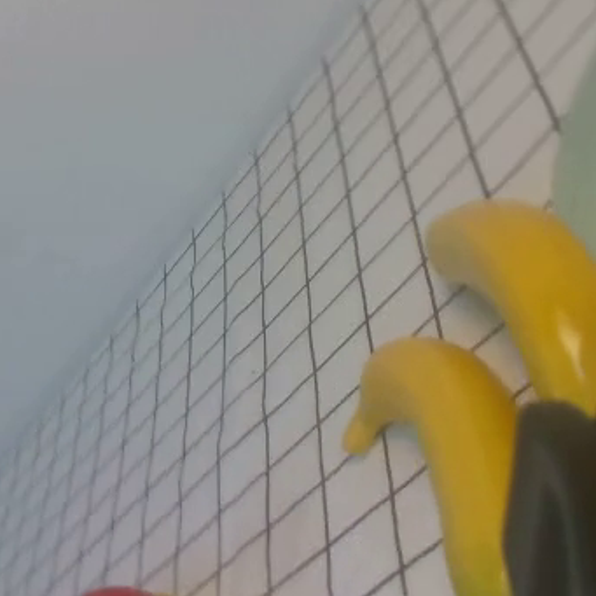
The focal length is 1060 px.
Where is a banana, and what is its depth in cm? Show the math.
Pixel: (502, 247)
Opposite edges: (509, 328), (593, 260)
Apparent size = √((593 − 509)² + (328 − 260)²) = 108 px
Real size ≈ 4.0 cm
Distance = focal length × real size / apparent size = 1060 × 4.0 / 108 = 39.3 cm
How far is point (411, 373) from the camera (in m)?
0.463
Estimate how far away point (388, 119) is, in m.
0.705
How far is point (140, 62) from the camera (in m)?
0.861
